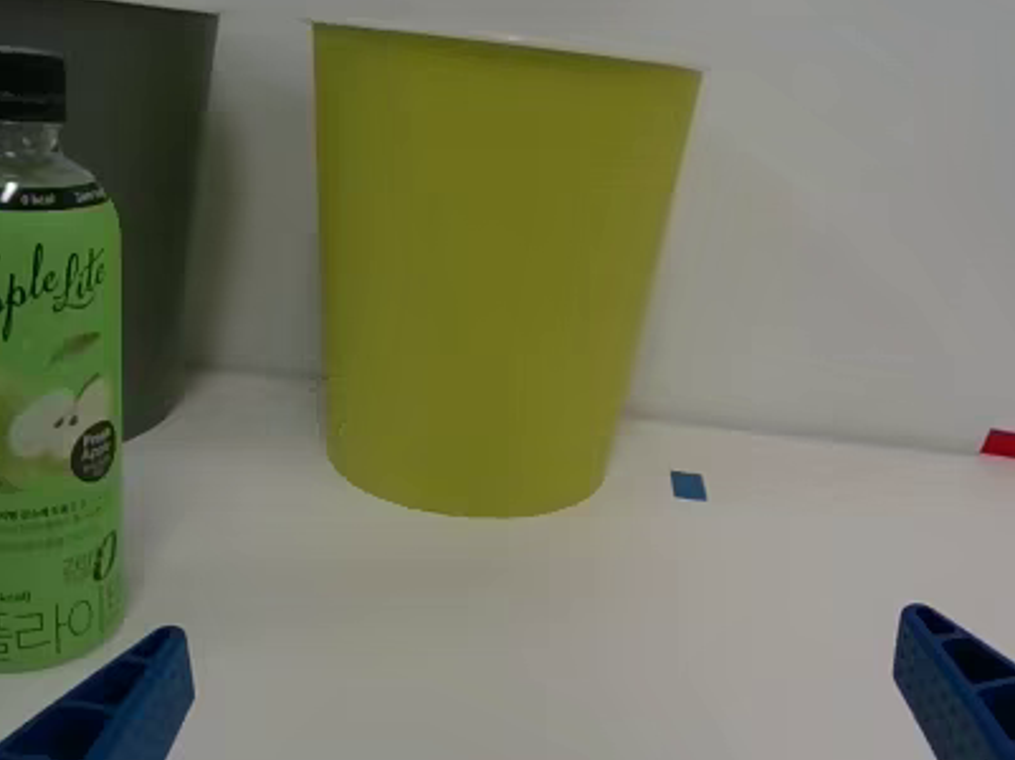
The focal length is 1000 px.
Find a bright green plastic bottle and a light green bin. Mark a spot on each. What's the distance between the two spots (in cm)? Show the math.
Bright green plastic bottle: at (26, 401), depth ≈ 31.1 cm
Light green bin: at (494, 264), depth ≈ 45.2 cm
Gap in the image plane ≈ 15.1 cm
Depth gap = 45.2 - 31.1 = 14.1 cm
Straight-line distance = √(gap in the image plane² + depth gap²) = √(15.1² + 14.1²) = 20.7 cm
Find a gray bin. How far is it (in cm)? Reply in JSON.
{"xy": [155, 178], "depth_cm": 49.7}
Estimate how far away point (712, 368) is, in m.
0.657
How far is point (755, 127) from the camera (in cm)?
60.3
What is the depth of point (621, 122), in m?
0.439
